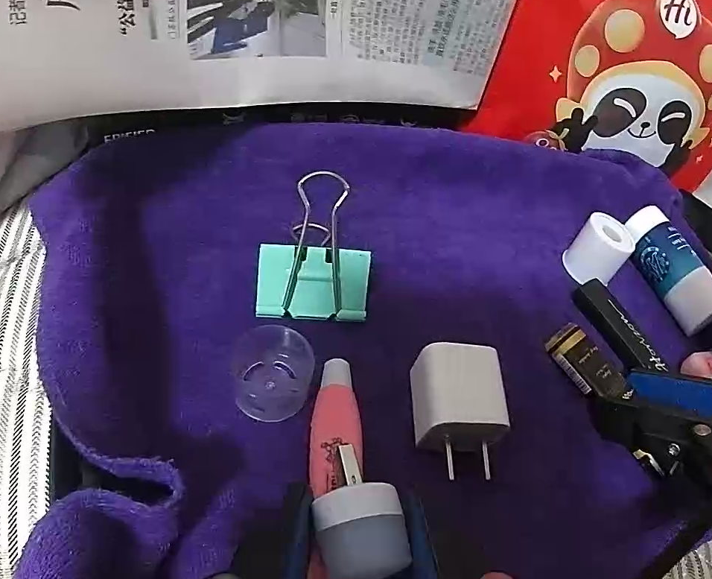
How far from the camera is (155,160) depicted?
0.179 meters

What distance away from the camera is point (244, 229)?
190mm

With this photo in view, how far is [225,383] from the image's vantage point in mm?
148

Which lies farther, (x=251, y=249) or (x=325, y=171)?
(x=325, y=171)

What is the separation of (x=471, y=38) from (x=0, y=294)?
0.828ft

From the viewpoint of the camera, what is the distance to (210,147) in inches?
7.36

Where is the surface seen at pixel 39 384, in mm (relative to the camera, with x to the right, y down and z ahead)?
(-120, 30, 141)

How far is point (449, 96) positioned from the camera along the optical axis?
0.734 ft

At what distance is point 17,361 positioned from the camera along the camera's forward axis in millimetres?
144

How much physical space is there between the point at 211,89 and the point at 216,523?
15.5cm

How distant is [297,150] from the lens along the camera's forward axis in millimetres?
200

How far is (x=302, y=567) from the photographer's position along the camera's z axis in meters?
0.084

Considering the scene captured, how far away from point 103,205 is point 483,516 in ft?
0.584

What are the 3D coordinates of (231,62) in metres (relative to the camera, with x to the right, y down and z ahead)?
(-0.049, -0.093, 0.163)

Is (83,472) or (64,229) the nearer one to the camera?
(83,472)

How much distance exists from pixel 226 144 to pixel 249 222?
37 mm

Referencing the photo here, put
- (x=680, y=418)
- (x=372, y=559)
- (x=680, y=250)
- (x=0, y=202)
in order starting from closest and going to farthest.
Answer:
(x=372, y=559), (x=680, y=418), (x=0, y=202), (x=680, y=250)

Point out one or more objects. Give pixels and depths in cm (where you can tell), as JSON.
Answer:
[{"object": "red panda bag", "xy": [657, 28]}, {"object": "green binder clip", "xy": [312, 282], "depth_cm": 16.6}, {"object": "purple towel", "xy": [188, 282], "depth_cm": 17.0}, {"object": "clear cap", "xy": [271, 372]}, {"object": "small grey USB plug", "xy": [363, 531], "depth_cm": 9.3}, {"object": "white charger", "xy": [459, 390], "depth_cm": 13.5}]
